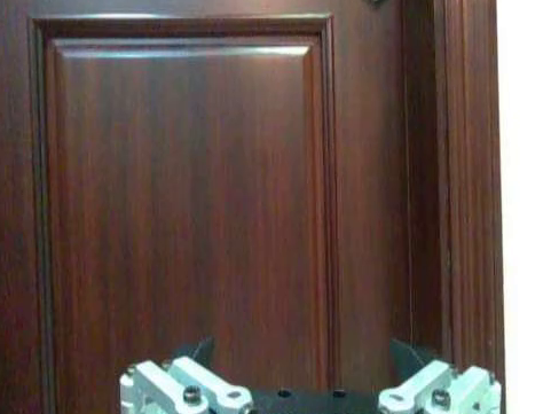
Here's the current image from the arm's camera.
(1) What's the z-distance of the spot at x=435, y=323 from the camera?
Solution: 51.7 centimetres
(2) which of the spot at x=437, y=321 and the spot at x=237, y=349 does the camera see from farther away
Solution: the spot at x=237, y=349
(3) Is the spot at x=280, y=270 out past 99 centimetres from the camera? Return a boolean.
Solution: false
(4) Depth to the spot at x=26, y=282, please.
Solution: 56.4 centimetres
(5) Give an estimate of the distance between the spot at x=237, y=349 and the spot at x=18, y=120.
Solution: 41.8 centimetres
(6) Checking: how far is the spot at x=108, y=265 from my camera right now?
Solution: 57.8 centimetres
